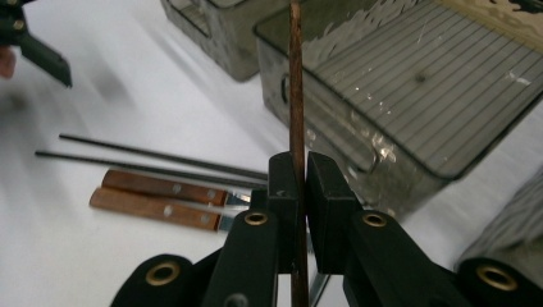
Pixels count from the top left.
is the camera less than 300 millimetres away from pixel <158, 221>
Reply YES or NO.
Answer:
YES
Need depth of the brown chopstick located at <295, 82> from the camera. Roughly is fine. Use a full sentence.
Answer:
Looking through the camera, the brown chopstick located at <295, 82> is about 124 millimetres away.
Which would the camera see as farther away: pixel <492, 200> or pixel <270, 215>? Use a full sentence.
Answer:
Out of pixel <492, 200> and pixel <270, 215>, the one further from the camera is pixel <492, 200>.
Tell me the distance from the camera to pixel <64, 287>. Roughly is fine. Use a full sentence.
Answer:
The camera's distance to pixel <64, 287> comes out to 183 millimetres.
Pixel <469, 219> further away than pixel <195, 146>? Reply YES or NO.
Answer:
NO
